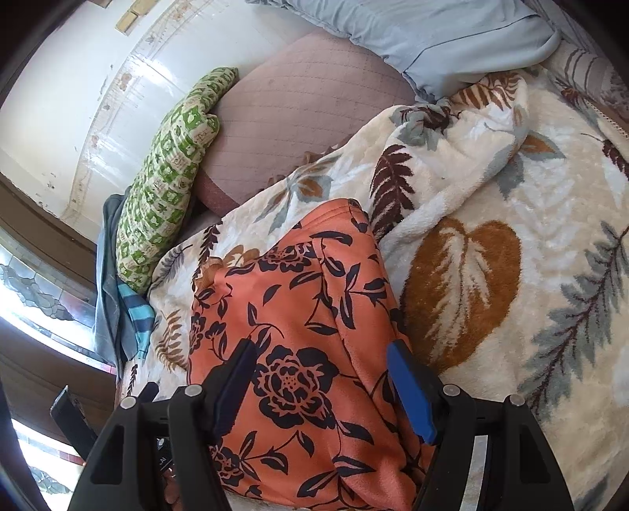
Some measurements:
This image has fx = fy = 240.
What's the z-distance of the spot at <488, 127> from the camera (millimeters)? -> Roughly 183 mm.
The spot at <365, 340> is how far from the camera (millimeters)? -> Roughly 147 mm.
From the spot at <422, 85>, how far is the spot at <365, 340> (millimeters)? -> Roughly 340 mm.
